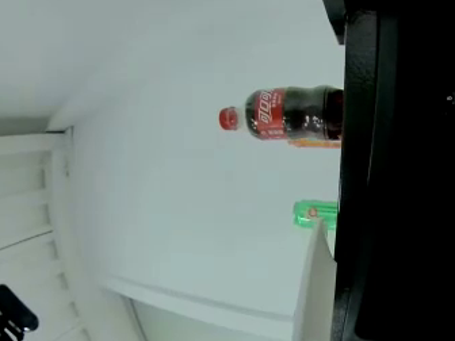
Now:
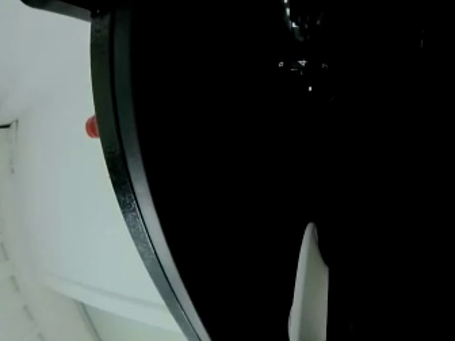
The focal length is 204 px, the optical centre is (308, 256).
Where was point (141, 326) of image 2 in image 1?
[190, 322]
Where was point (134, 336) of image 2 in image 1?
[181, 331]
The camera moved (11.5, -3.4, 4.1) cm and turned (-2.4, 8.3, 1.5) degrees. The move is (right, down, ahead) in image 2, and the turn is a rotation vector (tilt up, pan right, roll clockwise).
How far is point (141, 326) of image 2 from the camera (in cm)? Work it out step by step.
Same point in image 1: (190, 322)
Lens distortion: too large to triangulate
Depth by eye ≈ 93.1 cm
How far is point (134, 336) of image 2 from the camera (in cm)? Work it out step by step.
Same point in image 1: (181, 331)
Lens distortion: too large to triangulate
Depth by eye ≈ 97.7 cm
